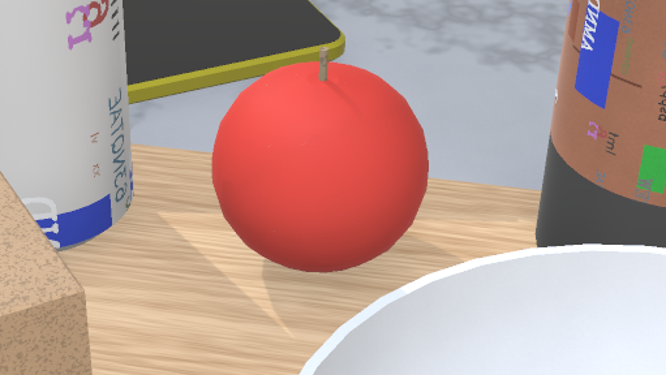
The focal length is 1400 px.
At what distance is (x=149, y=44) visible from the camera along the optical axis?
0.549 metres

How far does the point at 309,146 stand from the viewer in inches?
15.95

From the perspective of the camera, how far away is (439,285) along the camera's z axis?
1.177 feet

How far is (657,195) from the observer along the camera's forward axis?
16.07 inches

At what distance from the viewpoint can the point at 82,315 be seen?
0.909 feet

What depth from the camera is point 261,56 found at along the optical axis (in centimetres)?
54.4

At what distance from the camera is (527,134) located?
0.518 meters

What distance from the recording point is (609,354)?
37.5 cm

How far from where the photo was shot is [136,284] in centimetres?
43.5
